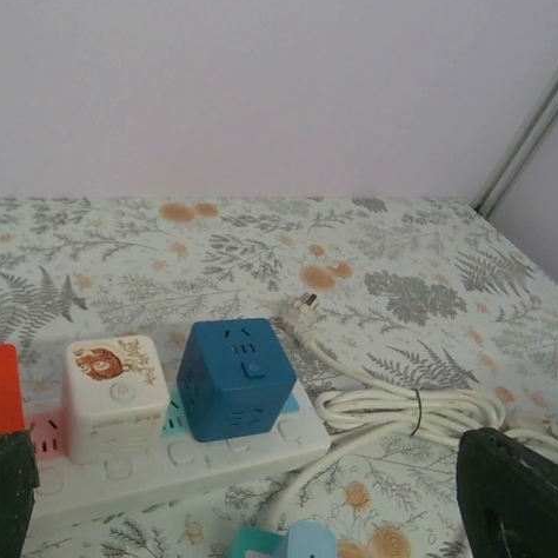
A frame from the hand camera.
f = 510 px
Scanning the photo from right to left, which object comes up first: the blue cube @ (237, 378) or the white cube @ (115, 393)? the blue cube
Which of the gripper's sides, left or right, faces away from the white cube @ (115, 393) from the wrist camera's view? right
